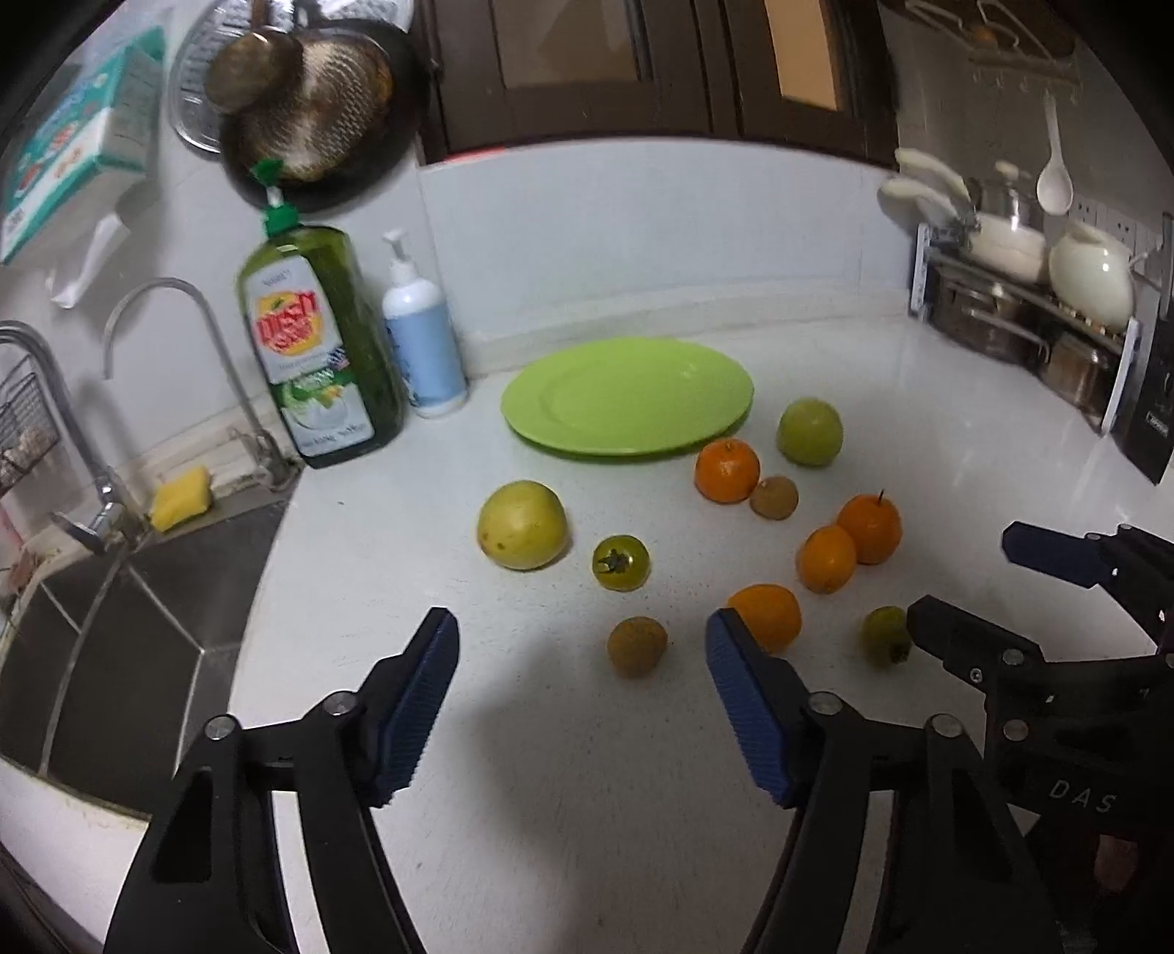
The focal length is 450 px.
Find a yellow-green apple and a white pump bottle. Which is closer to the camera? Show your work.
Yellow-green apple: pixel (523, 525), depth ≈ 23.1 cm
White pump bottle: pixel (424, 331), depth ≈ 36.9 cm
Compare the depths: 23.1 < 36.9
Closer to the camera: yellow-green apple
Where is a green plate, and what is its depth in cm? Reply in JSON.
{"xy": [628, 397], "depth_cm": 39.7}
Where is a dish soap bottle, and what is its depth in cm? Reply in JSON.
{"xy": [323, 353], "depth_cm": 32.0}
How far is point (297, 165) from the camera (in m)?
0.269
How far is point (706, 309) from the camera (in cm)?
50.5
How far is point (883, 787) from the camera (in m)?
0.059
